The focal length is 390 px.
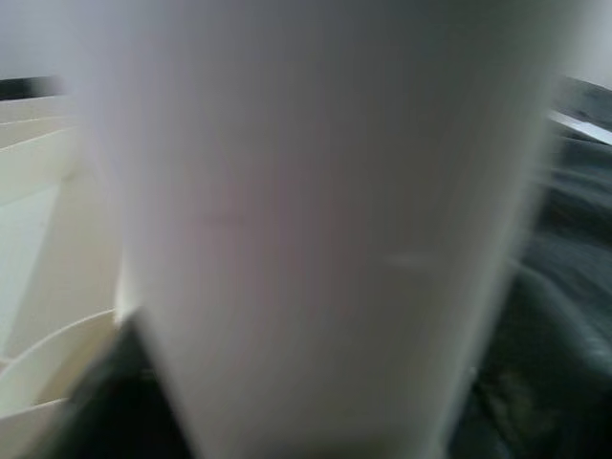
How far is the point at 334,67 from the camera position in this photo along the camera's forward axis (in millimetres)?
69

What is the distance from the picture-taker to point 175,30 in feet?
0.245

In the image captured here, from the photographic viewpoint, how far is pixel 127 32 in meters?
0.086

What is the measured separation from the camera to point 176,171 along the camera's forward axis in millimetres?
110

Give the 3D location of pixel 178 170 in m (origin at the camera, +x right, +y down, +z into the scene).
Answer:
(-0.036, -0.015, 0.108)

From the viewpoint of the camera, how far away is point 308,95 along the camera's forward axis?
3.44 inches

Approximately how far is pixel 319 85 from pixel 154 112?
1.56 inches

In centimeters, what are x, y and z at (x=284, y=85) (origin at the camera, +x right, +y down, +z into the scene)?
(-0.5, -3.3, 9.1)

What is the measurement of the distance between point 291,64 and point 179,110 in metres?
0.028

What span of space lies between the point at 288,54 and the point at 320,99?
12mm

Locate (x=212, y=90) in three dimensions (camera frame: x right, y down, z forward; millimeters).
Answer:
(-21, -31, 89)

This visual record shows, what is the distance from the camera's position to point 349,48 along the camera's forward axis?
6.9 cm

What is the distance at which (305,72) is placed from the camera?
0.076m

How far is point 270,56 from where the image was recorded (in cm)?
8.0

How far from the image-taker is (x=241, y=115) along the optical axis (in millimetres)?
113
